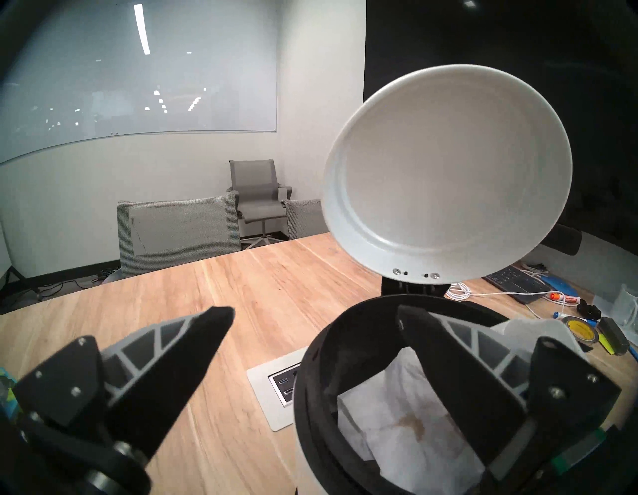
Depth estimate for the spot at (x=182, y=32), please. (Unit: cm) ~163.3 centimetres
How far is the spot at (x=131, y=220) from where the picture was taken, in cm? ~82.1 centimetres
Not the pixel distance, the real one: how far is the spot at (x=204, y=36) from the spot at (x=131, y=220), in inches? ~76.8 inches
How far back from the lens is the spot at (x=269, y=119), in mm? ~2291 millimetres
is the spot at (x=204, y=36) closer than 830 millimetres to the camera nope
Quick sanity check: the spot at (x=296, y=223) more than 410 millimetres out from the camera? yep
